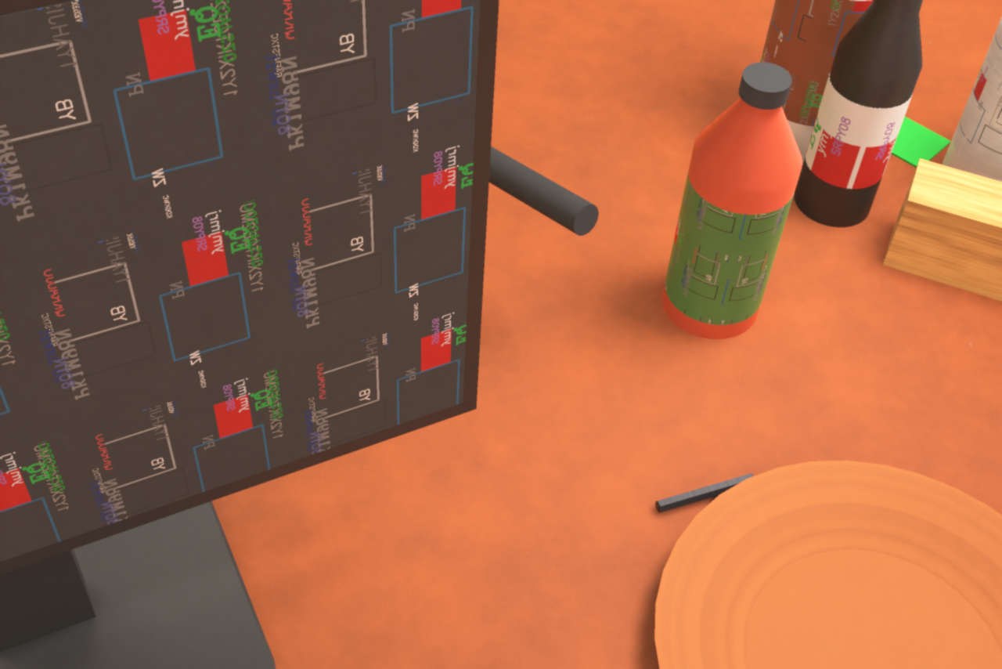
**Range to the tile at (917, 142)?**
Approximately 104.0 centimeters.

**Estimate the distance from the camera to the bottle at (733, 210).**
Approximately 79.5 centimeters.

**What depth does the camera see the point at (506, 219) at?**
Approximately 95.7 centimeters.

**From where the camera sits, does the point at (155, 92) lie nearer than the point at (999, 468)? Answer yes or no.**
Yes.

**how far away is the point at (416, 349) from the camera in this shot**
Approximately 65.0 centimeters.

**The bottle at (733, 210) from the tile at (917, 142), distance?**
Approximately 32.5 centimeters.

